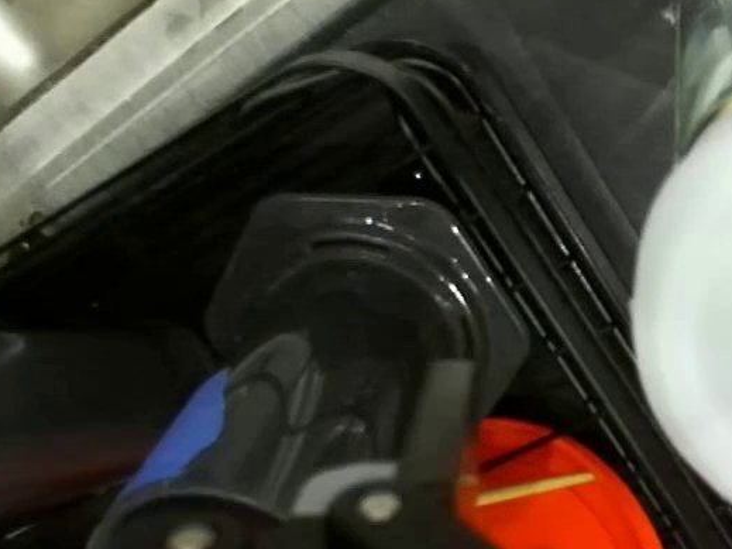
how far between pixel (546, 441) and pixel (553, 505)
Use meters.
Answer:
roughly 0.022m
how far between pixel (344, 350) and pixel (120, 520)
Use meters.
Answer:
roughly 0.082m
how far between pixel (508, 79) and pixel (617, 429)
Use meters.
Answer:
roughly 0.125m
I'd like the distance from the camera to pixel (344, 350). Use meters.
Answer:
Depth: 0.295m.
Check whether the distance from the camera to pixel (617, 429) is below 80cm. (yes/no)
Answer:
yes
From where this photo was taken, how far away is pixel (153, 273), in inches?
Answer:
14.8in.
